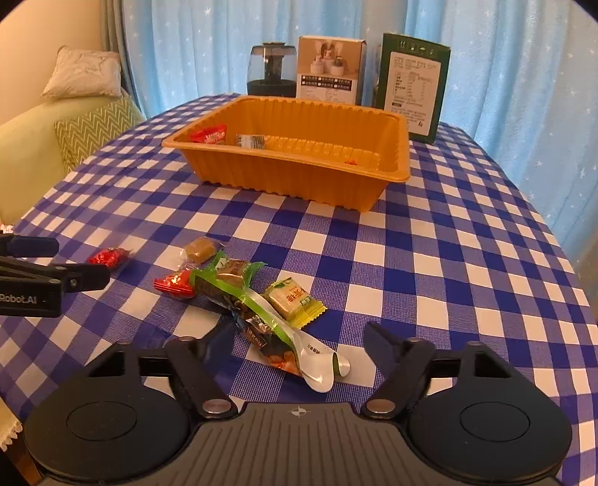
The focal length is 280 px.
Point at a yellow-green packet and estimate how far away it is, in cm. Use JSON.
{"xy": [298, 307], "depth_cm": 19.0}
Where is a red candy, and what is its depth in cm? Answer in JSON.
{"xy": [111, 257], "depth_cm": 20.8}
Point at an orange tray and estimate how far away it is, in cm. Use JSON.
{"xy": [312, 139], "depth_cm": 41.6}
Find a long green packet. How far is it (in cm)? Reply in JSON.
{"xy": [289, 350], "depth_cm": 15.5}
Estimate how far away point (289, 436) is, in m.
0.048
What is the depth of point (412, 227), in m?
0.278
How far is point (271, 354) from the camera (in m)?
0.159
